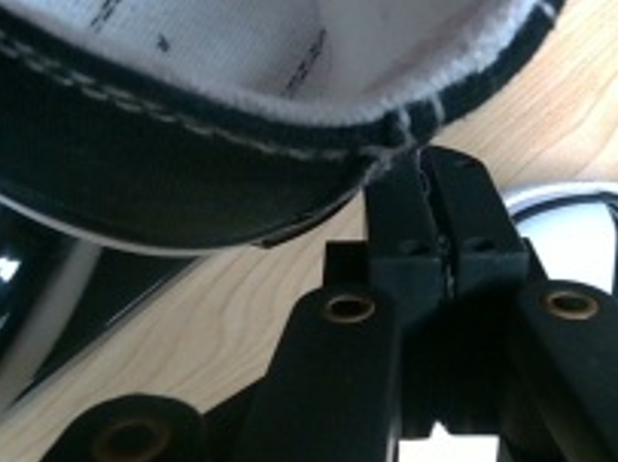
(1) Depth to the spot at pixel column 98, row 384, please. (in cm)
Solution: 21.8 cm
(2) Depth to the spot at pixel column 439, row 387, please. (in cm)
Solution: 9.0 cm
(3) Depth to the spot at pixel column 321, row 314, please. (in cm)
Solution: 7.7 cm
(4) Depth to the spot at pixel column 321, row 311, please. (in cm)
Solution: 7.8 cm
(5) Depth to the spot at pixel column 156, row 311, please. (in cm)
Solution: 22.3 cm
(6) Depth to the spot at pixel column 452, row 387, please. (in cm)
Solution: 9.0 cm
